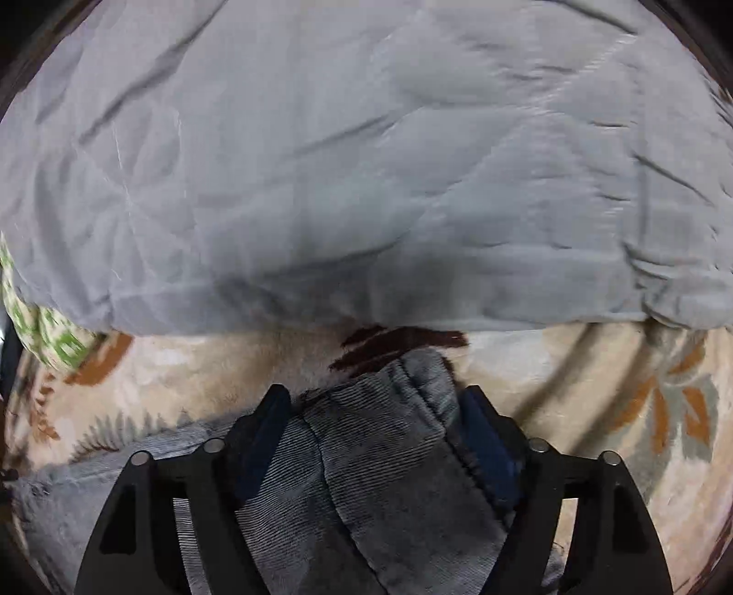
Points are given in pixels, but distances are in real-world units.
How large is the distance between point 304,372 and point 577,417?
4.95 inches

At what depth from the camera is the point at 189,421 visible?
0.12 metres

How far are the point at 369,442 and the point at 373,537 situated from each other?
4.1cm

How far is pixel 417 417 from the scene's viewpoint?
0.11m

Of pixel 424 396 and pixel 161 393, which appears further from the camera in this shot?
pixel 161 393

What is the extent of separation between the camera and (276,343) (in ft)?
0.43

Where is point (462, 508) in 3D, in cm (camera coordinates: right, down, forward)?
(3.5, 7.5, 8.4)

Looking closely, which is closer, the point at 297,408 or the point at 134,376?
the point at 297,408

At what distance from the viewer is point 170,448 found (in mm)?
114

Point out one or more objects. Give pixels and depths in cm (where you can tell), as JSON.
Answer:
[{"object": "pants", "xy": [390, 458], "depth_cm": 10.1}, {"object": "blanket", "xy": [596, 389], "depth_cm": 9.2}, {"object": "grey quilted cover", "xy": [344, 160]}]

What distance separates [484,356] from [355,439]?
6.6 centimetres

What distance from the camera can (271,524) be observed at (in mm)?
87

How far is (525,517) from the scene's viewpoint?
4.4 cm

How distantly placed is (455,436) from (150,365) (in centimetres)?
18.8

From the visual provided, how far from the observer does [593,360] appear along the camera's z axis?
98mm

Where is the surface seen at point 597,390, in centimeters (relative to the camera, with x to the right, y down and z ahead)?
(10.1, 3.5, 9.2)

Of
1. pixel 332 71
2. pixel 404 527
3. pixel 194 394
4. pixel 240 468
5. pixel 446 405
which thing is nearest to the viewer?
pixel 332 71

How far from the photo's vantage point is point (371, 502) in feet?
0.30
